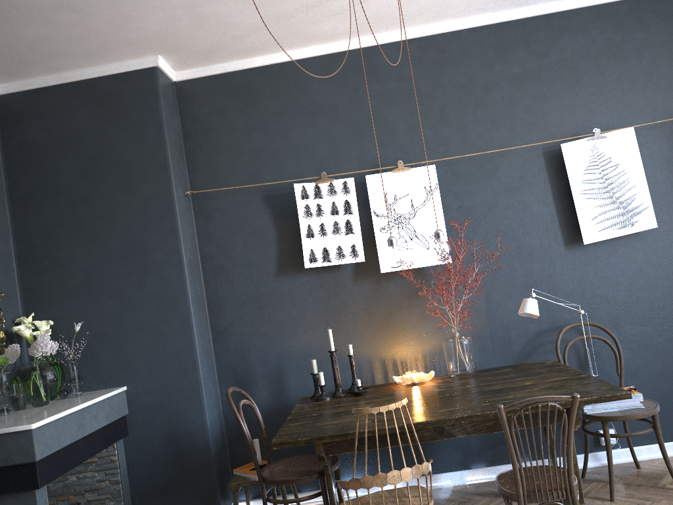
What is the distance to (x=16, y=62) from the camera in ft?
11.4

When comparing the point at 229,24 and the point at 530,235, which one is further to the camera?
the point at 530,235

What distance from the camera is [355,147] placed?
3.91 m

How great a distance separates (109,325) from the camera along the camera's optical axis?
3.67 m

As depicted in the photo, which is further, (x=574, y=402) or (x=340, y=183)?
(x=340, y=183)

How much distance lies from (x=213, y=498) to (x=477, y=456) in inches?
66.7

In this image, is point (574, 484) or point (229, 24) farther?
point (229, 24)

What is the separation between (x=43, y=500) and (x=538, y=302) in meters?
3.01

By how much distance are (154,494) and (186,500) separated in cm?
21

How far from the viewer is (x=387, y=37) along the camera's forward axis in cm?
391

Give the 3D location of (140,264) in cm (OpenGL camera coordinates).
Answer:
(-123, -2, -367)

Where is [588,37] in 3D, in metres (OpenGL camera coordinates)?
(1.66, 1.48, -3.83)

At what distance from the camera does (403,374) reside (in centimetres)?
364

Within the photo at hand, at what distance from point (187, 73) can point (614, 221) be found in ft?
9.76

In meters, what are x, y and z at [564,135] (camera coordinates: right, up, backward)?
(1.50, 0.83, -3.82)

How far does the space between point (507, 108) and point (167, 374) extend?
110 inches

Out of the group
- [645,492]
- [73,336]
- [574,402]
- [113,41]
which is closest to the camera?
[574,402]

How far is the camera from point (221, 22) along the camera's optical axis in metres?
3.39

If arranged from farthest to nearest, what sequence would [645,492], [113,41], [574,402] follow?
[113,41] > [645,492] > [574,402]

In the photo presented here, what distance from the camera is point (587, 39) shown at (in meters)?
3.84

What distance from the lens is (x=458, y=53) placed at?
389 centimetres

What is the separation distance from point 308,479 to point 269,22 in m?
2.60

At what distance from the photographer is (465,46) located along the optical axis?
3888mm
